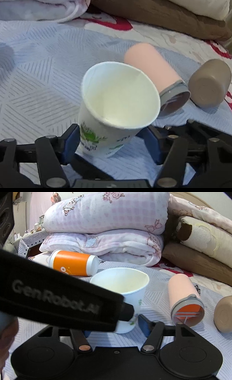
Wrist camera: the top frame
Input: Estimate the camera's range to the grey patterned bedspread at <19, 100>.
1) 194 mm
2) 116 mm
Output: 1
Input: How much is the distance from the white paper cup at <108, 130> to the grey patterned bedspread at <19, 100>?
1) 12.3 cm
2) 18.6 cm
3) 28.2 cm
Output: 1
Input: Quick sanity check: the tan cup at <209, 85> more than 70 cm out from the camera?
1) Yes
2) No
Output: 2
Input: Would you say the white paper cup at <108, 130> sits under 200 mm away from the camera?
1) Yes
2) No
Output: 1
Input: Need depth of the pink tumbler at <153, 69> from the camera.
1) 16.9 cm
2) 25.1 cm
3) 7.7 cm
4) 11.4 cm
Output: 2
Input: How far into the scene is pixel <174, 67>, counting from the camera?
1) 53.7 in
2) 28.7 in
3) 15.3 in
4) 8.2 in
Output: 3
